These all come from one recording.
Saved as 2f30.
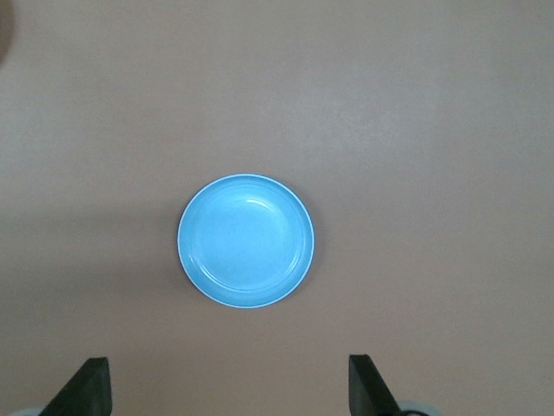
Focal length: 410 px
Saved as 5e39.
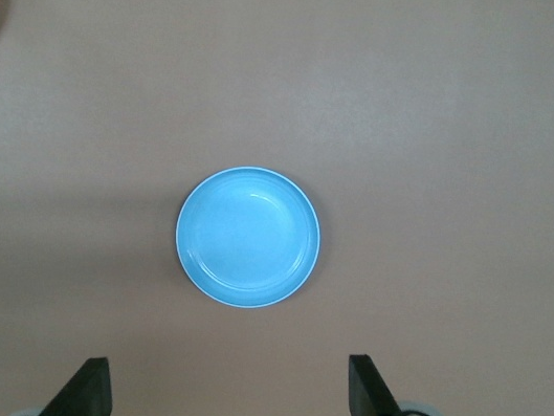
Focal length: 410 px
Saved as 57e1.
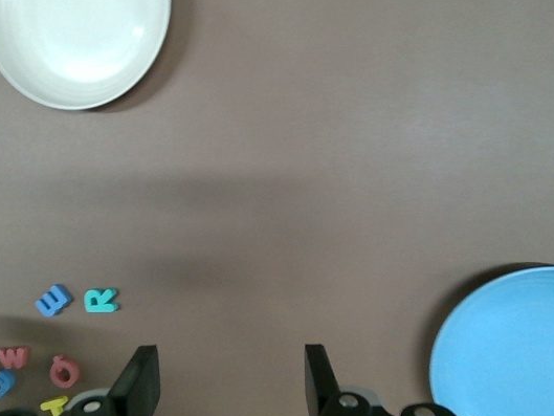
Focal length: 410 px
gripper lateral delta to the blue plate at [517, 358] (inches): right: 10
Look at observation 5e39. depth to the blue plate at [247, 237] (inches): 23
